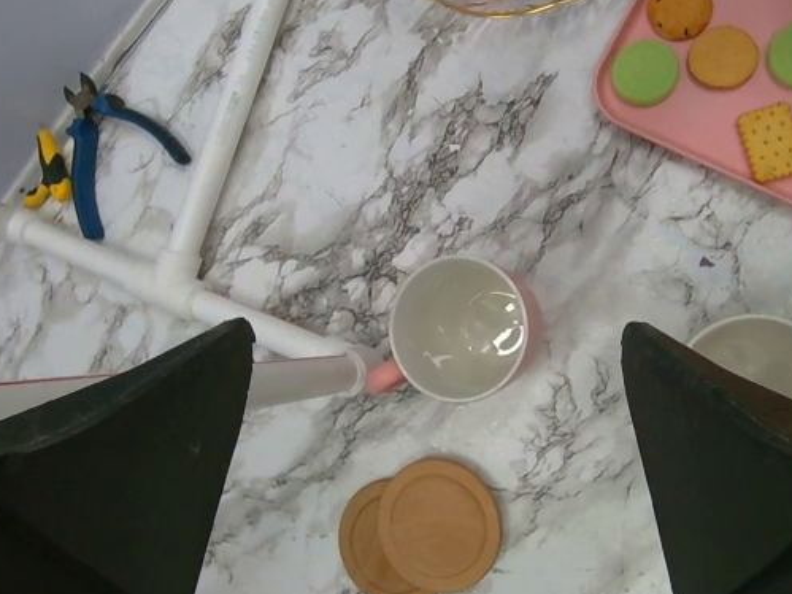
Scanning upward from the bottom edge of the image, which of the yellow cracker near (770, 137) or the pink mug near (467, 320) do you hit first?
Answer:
The pink mug.
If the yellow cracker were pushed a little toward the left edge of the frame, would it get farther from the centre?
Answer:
No.
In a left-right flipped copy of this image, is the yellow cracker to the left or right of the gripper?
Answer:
Left.
